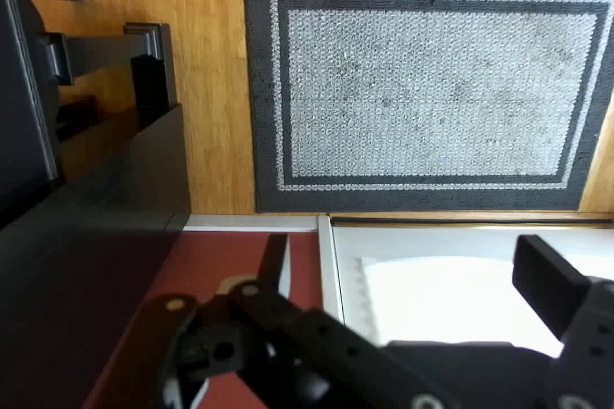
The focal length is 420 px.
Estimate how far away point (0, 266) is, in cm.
50.4
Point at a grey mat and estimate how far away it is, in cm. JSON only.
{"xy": [428, 96], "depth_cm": 123.4}
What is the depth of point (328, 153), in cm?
132.5
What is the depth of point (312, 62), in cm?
119.6
